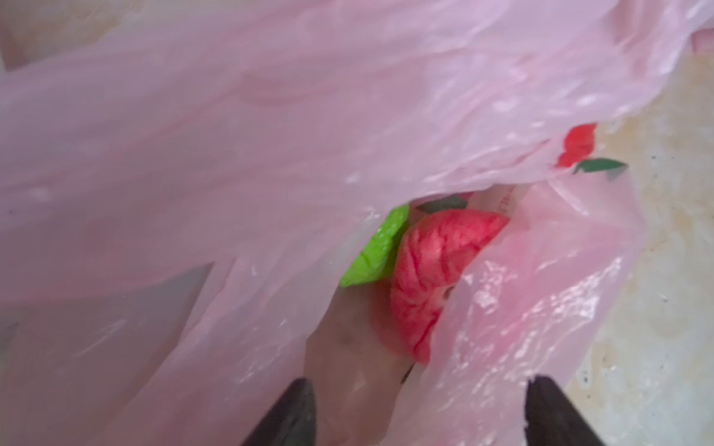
Does the red apple @ (x=436, y=264) appear closer to the camera than pixel (x=23, y=426) in this picture? Yes or no?

Yes

Range to pixel (x=559, y=408), in centimeters?

Seen from the camera, pixel (x=559, y=408) lies at a depth of 7.9 cm.

distance from camera to pixel (x=641, y=418), in centimeters?

Seen from the camera, pixel (x=641, y=418) lies at a depth of 19.5 cm.

Pixel (x=570, y=439) and the red apple @ (x=436, y=264): distance, in centimeters?

The real-world distance between pixel (x=570, y=439) and the red apple @ (x=436, y=264) is approximately 9.2 cm.

What depth does the camera see pixel (x=333, y=372) at, in centimeters?

Pixel (x=333, y=372) has a depth from the camera of 21.5 cm.

Tell me which of pixel (x=664, y=204) and pixel (x=570, y=439) sits nearer to the lens.

Comparing pixel (x=664, y=204) with pixel (x=570, y=439), the nearer to the camera is pixel (x=570, y=439).

